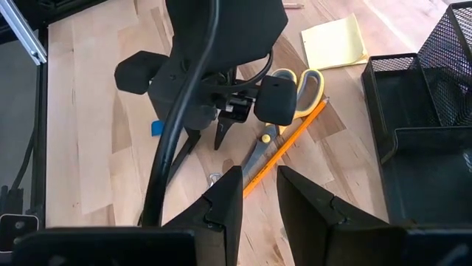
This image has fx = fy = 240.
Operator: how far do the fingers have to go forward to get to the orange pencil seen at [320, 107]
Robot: Approx. 19.8cm
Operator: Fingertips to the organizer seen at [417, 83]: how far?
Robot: Approx. 27.1cm
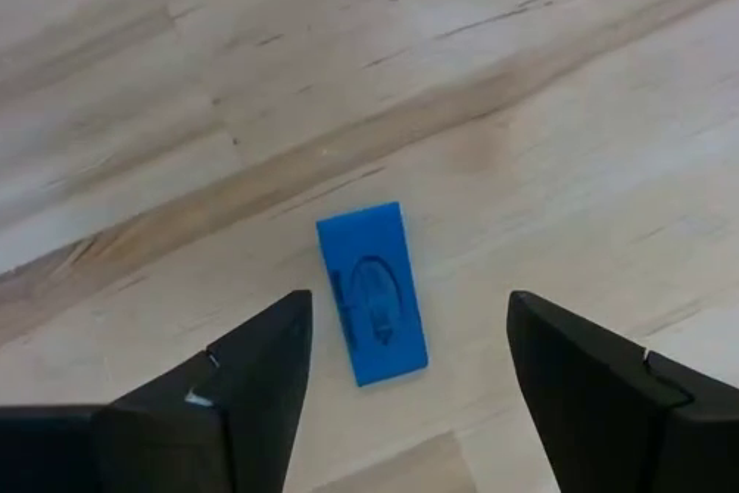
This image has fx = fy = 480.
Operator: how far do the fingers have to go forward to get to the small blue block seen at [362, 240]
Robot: Approx. 0.8cm
